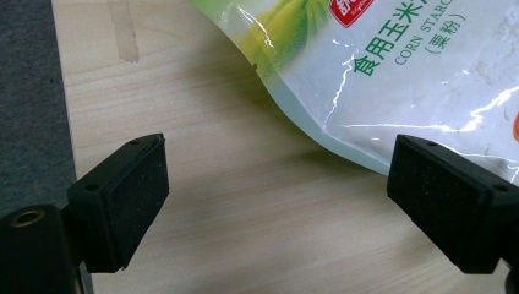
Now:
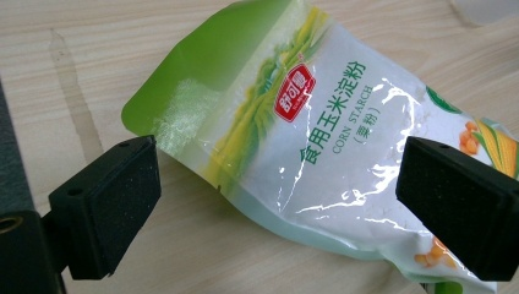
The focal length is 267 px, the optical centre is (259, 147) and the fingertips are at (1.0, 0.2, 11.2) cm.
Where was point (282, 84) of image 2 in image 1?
out of view
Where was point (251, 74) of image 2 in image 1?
out of view
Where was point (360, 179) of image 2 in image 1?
[429, 92]
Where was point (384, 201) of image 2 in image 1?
[459, 118]
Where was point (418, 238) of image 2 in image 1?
[502, 167]
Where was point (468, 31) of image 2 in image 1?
out of view
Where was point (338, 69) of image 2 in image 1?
out of view
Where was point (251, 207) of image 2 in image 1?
[290, 105]
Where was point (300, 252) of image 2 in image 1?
[344, 183]
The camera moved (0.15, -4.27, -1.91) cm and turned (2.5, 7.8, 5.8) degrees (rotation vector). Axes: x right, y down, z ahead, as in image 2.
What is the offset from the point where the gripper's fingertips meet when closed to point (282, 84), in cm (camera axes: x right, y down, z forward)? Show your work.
In image 1: out of view, so can't triangulate
Estimated depth ≈ 14.4 cm
Right of the camera = (x − centre x) × depth ÷ focal length = (282 − 259) × 14.4 ÷ 267 = 1.2 cm
Down from the camera = (y − centre y) × depth ÷ focal length = (84 − 147) × 14.4 ÷ 267 = -3.4 cm
From the fingertips = (right, down, depth) − fingertips = (1.2, -3.4, 14.4) − (1.0, 0.2, 11.2) = (0.2, -3.6, 3.2) cm
Between the fingers? no
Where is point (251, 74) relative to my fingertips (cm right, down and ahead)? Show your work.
In image 1: out of view, so can't triangulate
Estimated depth ≈ 13.8 cm
Right of the camera = (x − centre x) × depth ÷ focal length = (251 − 259) × 13.8 ÷ 267 = -0.4 cm
Down from the camera = (y − centre y) × depth ÷ focal length = (74 − 147) × 13.8 ÷ 267 = -3.8 cm
From the fingertips = (right, down, depth) − fingertips = (-0.4, -3.8, 13.8) − (1.0, 0.2, 11.2) = (-1.4, -4.0, 2.6) cm
Between the fingers? no
